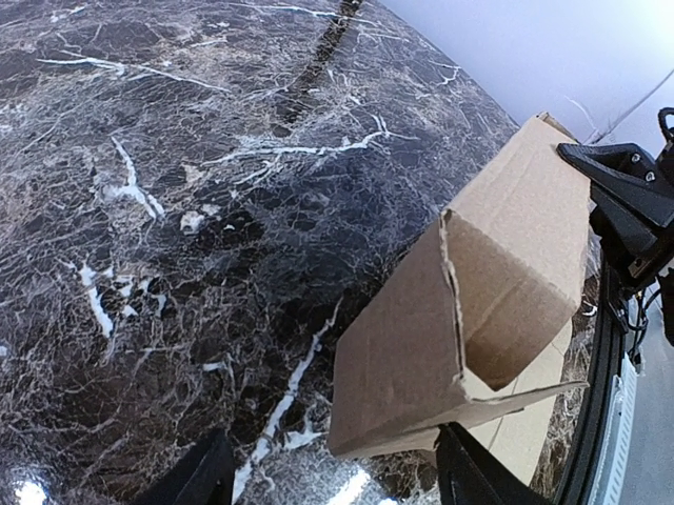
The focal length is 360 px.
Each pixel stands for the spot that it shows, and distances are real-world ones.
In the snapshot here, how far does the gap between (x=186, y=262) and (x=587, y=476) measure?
377 mm

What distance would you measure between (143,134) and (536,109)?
0.688 meters

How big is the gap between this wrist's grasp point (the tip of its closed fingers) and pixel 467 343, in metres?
0.051

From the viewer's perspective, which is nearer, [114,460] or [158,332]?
[114,460]

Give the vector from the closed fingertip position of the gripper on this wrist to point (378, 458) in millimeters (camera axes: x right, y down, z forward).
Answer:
(25, 56, 80)

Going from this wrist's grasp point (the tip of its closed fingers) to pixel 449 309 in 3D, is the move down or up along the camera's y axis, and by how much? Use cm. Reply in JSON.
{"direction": "up", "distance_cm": 3.9}

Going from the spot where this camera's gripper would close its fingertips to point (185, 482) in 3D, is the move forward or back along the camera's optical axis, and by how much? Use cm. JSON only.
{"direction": "back", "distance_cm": 3.1}

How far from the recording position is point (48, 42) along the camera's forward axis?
207mm

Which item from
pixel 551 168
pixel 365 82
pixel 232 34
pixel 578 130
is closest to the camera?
pixel 551 168

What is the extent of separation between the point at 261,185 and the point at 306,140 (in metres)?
0.067

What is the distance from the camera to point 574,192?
0.137 meters

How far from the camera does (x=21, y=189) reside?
0.152 meters

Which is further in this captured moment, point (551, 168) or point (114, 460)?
point (551, 168)

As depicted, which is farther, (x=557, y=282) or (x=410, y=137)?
(x=410, y=137)

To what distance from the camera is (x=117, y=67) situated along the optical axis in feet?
0.743

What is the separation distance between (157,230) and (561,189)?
0.663 feet

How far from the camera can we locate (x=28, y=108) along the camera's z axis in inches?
6.86

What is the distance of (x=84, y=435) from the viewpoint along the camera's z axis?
11.8cm

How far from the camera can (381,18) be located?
1.791 feet

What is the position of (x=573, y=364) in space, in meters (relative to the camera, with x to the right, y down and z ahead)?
(0.247, 0.111, 0.294)

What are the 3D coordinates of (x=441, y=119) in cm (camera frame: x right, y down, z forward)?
(14.1, -16.7, 41.1)

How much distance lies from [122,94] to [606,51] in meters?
0.747

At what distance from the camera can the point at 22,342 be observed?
0.122 metres

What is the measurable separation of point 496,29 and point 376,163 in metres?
0.532

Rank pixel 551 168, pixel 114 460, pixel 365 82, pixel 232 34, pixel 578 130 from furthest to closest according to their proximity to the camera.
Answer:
pixel 578 130 → pixel 365 82 → pixel 232 34 → pixel 551 168 → pixel 114 460

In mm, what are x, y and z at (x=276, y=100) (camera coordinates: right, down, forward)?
(-43, -129, 284)

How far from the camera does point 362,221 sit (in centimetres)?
25.5
